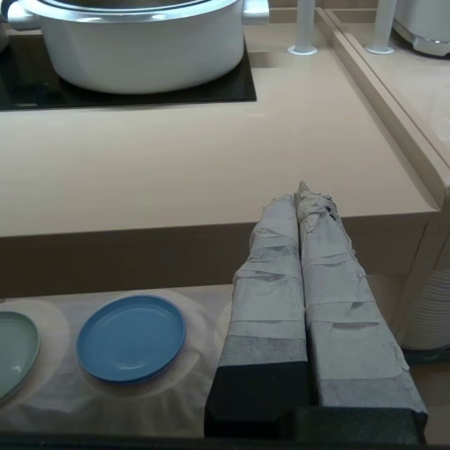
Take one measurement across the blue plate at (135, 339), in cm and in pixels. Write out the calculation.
True span ≈ 19.2 cm
Endpoints: (78, 339), (184, 339)
Span in pixels = 184 − 78 = 106 px
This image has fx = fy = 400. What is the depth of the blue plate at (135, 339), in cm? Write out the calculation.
Depth = focal length × true span ÷ span in pixels = 400 × 19.2 ÷ 106 = 72.5 cm
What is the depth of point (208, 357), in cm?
72.3
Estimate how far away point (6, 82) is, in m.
0.62
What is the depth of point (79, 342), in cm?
71.2
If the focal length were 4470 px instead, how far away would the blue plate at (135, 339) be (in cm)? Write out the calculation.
Depth = focal length × true span ÷ span in pixels = 4470 × 19.2 ÷ 106 = 809.7 cm
